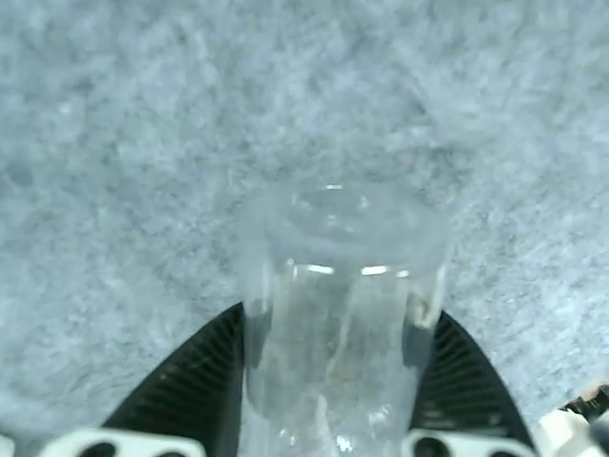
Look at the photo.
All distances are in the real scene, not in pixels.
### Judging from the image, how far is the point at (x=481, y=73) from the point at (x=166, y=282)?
9.8 cm

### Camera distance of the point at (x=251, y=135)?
10.1 cm

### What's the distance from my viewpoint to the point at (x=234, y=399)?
9.3 cm

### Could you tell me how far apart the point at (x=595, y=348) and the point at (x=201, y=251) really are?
16.6 cm

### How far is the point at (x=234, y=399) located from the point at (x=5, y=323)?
6.9 cm

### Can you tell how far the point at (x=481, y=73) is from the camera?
10.6 cm

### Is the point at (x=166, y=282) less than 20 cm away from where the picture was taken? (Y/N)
Y

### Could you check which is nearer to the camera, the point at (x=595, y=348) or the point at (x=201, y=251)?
The point at (x=201, y=251)

